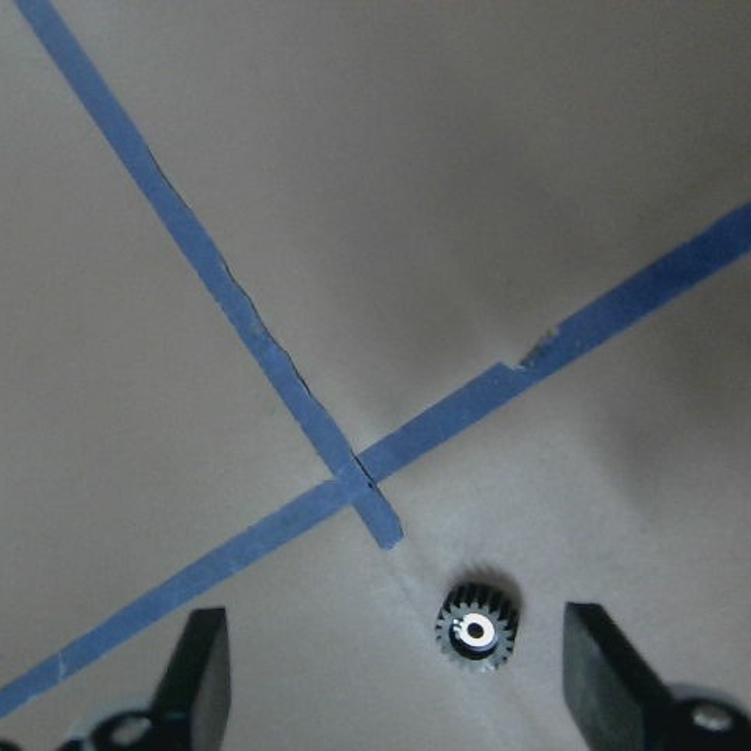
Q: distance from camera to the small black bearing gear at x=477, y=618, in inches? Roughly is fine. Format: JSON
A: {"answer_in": 8}
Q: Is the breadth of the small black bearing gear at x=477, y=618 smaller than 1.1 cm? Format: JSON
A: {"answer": false}
